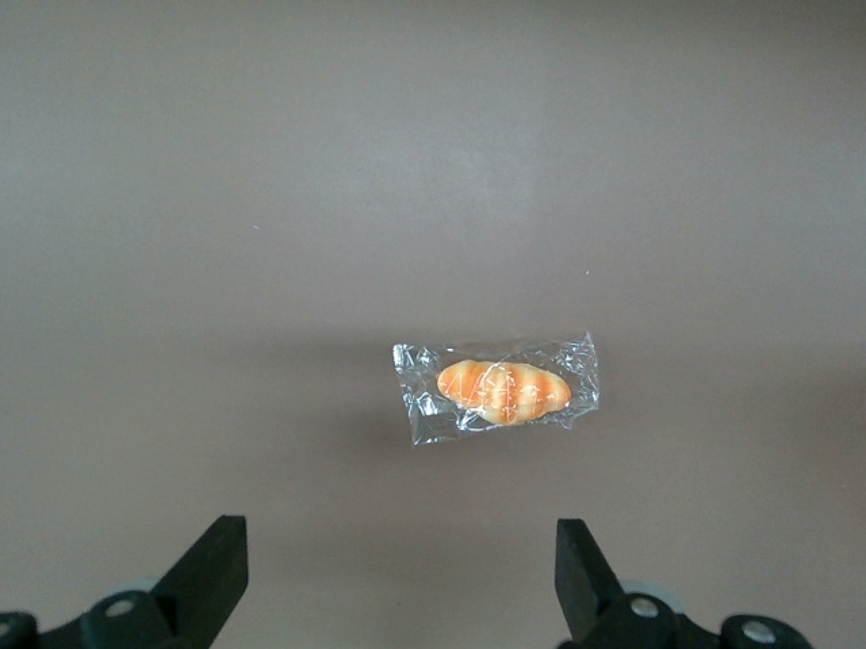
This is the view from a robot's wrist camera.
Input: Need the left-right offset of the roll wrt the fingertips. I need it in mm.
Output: Right by 76 millimeters.
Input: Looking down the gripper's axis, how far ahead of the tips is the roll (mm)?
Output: 339 millimeters.
